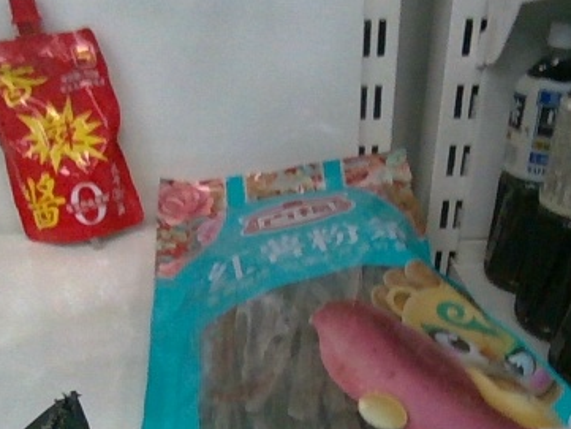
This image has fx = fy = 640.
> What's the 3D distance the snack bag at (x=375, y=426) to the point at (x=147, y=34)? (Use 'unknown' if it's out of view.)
0.341 m
